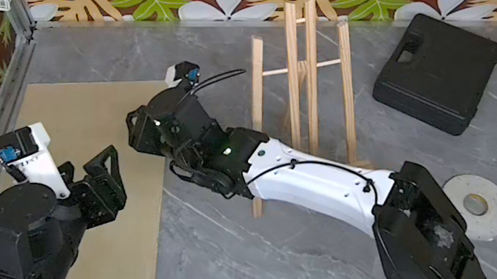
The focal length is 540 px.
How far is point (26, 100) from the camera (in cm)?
109.3
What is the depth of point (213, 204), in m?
0.950
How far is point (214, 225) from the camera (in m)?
0.932
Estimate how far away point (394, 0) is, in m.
1.222
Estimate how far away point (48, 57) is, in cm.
118.2
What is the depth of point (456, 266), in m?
0.601
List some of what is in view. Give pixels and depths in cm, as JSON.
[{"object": "black plastic case", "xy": [447, 66], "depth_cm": 110.3}]
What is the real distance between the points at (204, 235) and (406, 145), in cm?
41.9
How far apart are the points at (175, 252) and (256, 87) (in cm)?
32.6
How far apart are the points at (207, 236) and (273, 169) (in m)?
0.347
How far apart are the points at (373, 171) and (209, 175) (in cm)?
21.0
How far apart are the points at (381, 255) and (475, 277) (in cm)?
13.1
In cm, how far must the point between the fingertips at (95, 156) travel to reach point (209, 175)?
15.4
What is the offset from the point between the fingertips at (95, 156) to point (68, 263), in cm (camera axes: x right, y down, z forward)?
1.5, 9.0, -14.6
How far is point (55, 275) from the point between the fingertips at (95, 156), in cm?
19.4
